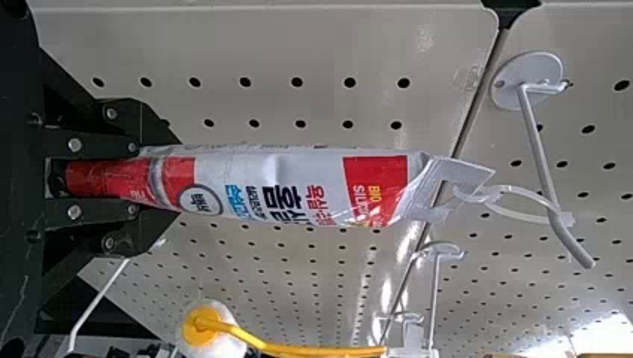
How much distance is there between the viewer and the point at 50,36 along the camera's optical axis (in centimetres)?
16.9

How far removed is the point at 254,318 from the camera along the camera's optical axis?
0.48 m

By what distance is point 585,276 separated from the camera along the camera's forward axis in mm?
313

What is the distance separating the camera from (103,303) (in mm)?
559

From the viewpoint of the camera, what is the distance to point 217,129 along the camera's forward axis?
207 mm

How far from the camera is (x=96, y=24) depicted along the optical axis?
0.532 ft

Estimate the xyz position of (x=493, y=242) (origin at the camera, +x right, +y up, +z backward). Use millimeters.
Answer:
(155, -57, -282)

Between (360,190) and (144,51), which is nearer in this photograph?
(360,190)

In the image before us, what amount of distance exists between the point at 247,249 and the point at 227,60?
20.2cm

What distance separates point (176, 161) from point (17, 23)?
50 millimetres

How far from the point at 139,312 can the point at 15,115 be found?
51.4 centimetres

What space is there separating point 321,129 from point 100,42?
12.8 cm

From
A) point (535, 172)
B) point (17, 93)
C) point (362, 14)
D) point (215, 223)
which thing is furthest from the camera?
point (215, 223)

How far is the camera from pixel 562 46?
0.507 feet

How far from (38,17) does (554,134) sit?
0.29 metres

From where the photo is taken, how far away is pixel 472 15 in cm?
14.7

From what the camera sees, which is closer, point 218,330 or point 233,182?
point 233,182

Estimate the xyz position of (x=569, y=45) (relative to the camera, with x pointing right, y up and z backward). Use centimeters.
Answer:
(12.2, 6.4, -15.4)

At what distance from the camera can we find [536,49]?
157 millimetres

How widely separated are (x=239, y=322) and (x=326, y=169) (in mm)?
486

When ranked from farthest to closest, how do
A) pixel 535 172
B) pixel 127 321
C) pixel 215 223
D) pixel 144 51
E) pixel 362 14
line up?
pixel 127 321 > pixel 215 223 > pixel 535 172 > pixel 144 51 > pixel 362 14

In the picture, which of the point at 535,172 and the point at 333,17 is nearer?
the point at 333,17

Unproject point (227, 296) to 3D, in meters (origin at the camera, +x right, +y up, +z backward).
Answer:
(-0.115, -0.153, -0.416)
